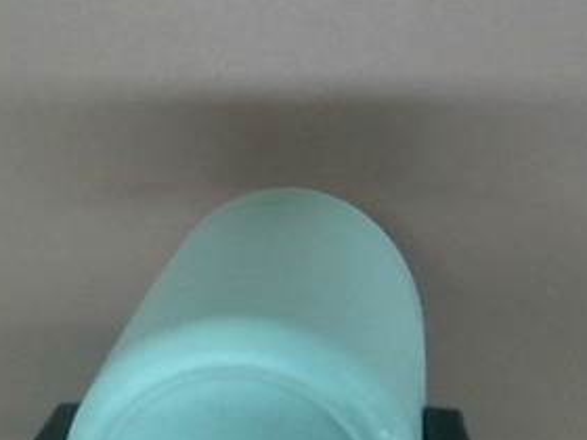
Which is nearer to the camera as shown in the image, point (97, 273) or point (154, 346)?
point (154, 346)

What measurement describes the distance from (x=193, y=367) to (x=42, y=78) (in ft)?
0.445

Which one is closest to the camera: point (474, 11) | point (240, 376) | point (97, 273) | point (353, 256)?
point (240, 376)

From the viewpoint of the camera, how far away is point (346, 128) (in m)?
0.230

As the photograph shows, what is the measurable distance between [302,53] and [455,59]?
43 millimetres

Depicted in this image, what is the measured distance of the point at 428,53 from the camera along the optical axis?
0.732ft

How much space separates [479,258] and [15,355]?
0.142 meters

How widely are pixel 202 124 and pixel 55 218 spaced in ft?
0.170

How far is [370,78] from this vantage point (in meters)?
0.226

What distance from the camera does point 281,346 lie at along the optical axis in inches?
4.85

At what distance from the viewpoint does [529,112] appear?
0.742 ft

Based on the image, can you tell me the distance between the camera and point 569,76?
0.731 ft

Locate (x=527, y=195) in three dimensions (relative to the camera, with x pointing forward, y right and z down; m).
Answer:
(0.232, 0.067, -0.007)

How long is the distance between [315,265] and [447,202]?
0.086 meters

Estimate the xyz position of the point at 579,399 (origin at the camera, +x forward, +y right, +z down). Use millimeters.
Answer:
(247, 87, 54)

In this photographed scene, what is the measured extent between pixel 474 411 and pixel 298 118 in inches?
4.10

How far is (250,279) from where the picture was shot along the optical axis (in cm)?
14.4

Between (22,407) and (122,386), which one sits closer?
(122,386)

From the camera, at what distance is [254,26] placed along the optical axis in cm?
22.3

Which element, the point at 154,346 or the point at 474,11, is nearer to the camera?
the point at 154,346

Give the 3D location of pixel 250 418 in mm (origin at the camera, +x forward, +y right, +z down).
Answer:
(123, -6, 29)

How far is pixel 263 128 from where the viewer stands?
231 mm

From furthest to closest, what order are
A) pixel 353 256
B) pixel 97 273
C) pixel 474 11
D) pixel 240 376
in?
1. pixel 97 273
2. pixel 474 11
3. pixel 353 256
4. pixel 240 376
